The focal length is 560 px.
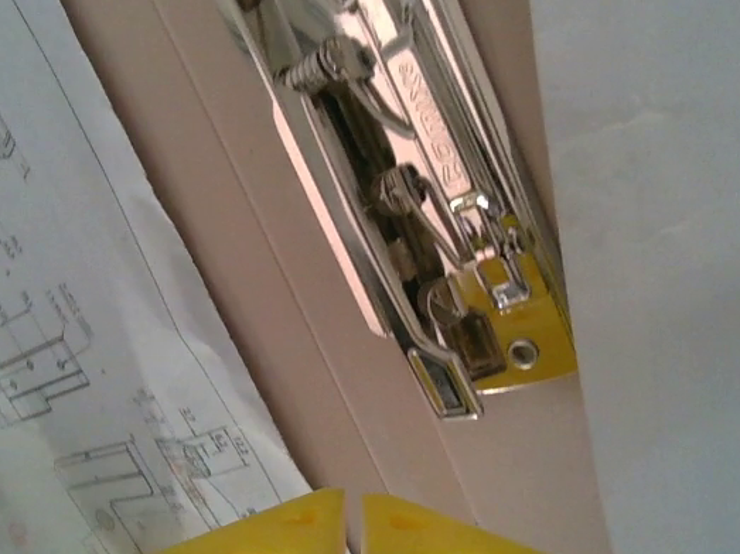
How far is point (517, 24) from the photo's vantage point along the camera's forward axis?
0.088 metres

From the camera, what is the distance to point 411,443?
122mm

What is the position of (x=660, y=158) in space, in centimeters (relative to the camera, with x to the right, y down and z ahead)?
(4.3, -1.7, 8.5)

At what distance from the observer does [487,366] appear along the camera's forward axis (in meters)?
0.108

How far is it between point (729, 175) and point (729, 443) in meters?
0.045

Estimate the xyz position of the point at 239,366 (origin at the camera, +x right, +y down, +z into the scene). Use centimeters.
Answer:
(-3.2, 2.2, 13.6)

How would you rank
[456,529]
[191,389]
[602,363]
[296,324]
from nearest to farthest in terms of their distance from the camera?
1. [456,529]
2. [602,363]
3. [296,324]
4. [191,389]

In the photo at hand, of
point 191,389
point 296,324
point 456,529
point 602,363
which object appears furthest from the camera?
point 191,389

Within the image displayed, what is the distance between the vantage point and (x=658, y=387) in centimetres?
9.5

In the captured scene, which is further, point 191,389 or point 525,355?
point 191,389

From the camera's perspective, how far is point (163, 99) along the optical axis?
11.9cm

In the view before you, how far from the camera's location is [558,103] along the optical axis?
0.088 metres

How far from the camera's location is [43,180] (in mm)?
144

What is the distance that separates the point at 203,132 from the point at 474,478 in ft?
0.307

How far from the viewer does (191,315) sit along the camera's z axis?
5.40 inches

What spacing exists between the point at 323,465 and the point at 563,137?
9.3 cm

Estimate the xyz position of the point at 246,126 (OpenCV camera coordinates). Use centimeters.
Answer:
(-2.5, -3.0, 11.3)

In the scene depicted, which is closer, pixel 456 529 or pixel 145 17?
pixel 456 529

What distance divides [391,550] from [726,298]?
0.064m

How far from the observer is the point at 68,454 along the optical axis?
0.188 metres

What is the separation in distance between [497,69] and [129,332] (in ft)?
0.378

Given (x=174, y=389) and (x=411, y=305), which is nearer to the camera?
(x=411, y=305)

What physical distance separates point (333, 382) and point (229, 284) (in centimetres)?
3.3
